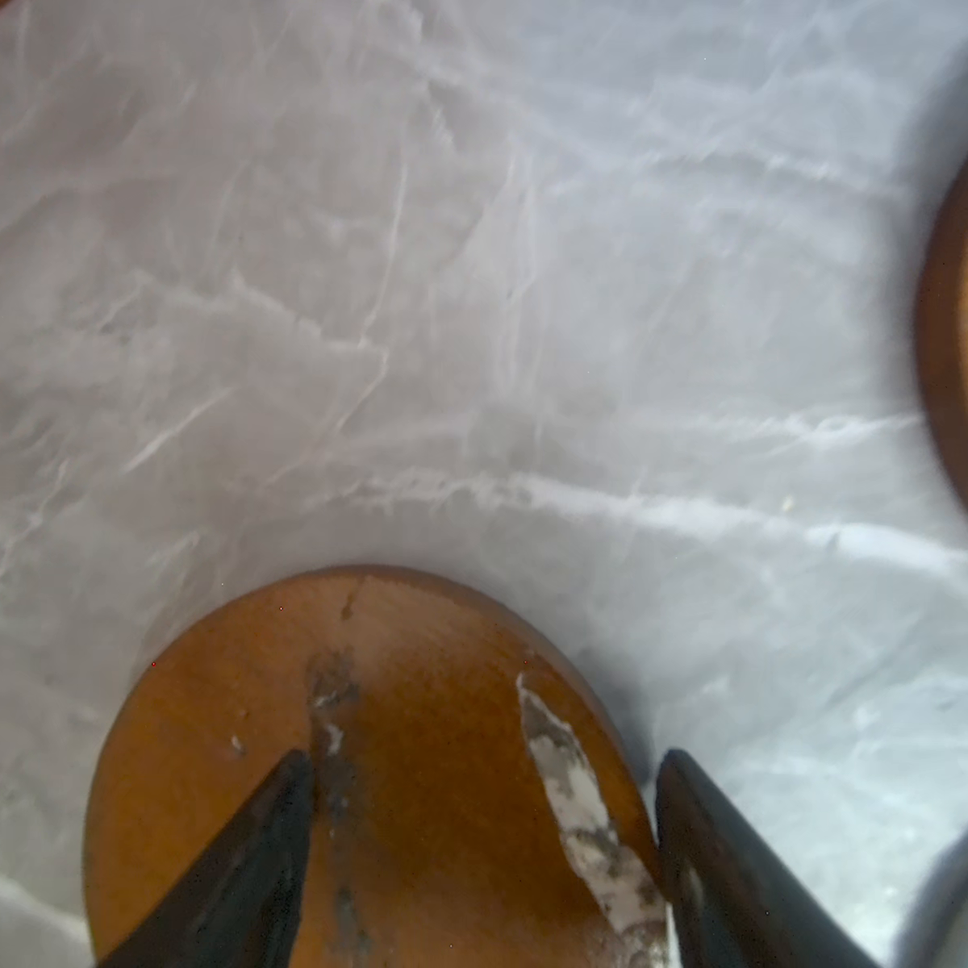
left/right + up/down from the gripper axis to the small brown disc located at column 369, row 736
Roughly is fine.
left 2 centimetres, up 1 centimetre

